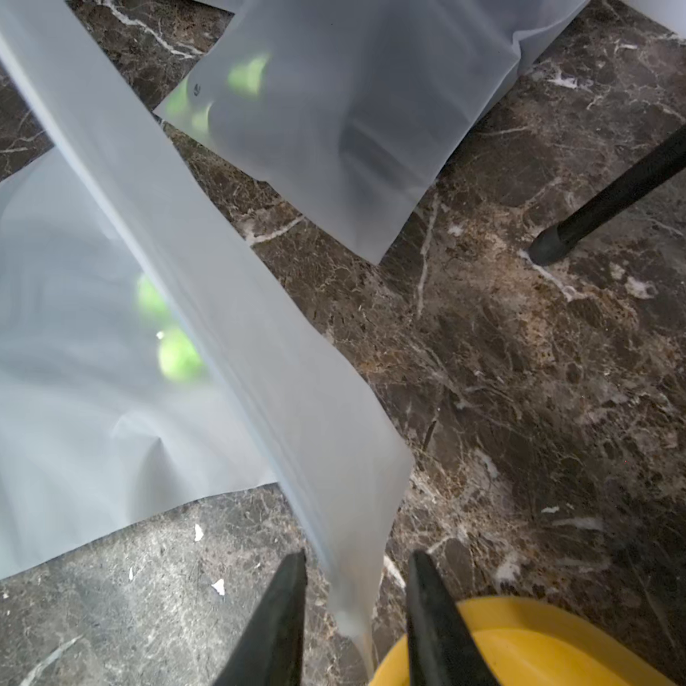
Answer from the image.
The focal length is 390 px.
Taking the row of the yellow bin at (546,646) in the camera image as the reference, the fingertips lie above it.
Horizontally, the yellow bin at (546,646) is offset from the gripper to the right.
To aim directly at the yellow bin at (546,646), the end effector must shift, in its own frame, down.
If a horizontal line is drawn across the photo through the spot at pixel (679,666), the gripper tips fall above it.
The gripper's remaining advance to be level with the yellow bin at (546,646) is 6 mm.
